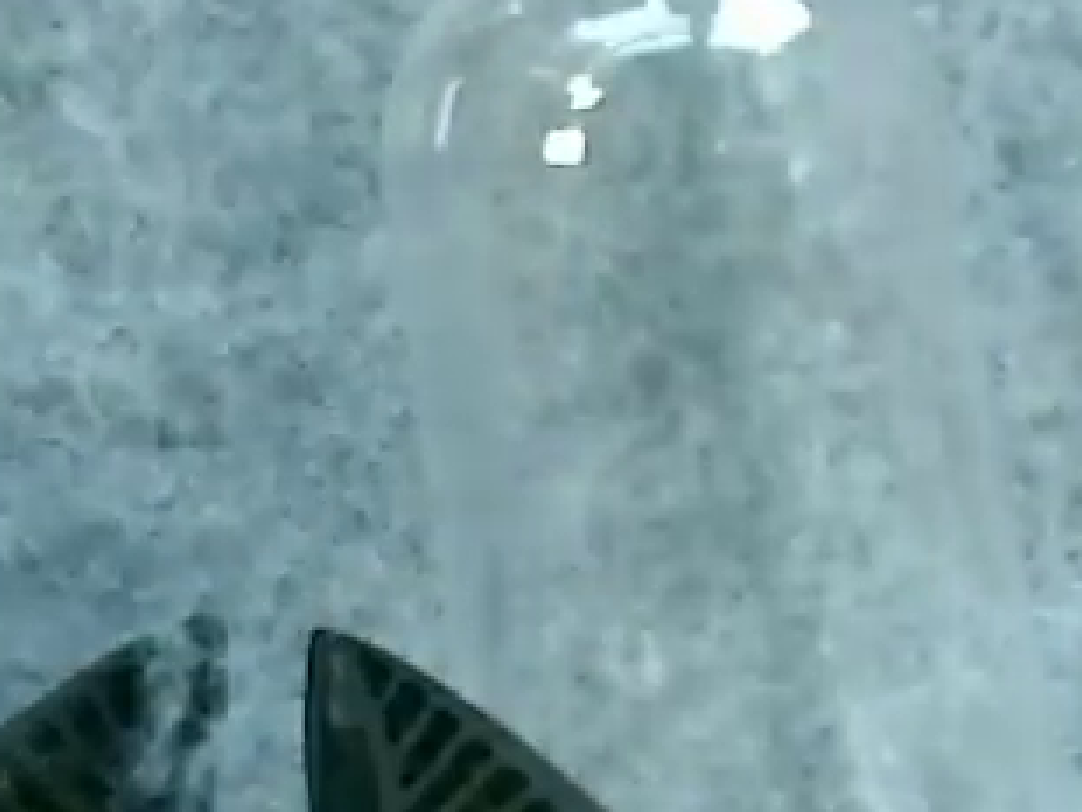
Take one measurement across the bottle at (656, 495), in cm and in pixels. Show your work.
Actual size ≈ 5.1 cm
Edge pixels: (436, 539), (989, 431)
Size in pixels = √((989 - 436)² + (539 - 431)²) = 563 px
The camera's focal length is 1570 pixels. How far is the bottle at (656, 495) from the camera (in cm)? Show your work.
Depth = focal length · actual size / size in pixels = 1570 · 5.1 / 563 = 14.2 cm
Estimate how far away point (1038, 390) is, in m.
0.14
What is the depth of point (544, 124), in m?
0.14
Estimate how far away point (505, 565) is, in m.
0.14
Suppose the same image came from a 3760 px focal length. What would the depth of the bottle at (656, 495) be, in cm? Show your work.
Depth = focal length · actual size / size in pixels = 3760 · 5.1 / 563 = 34.1 cm
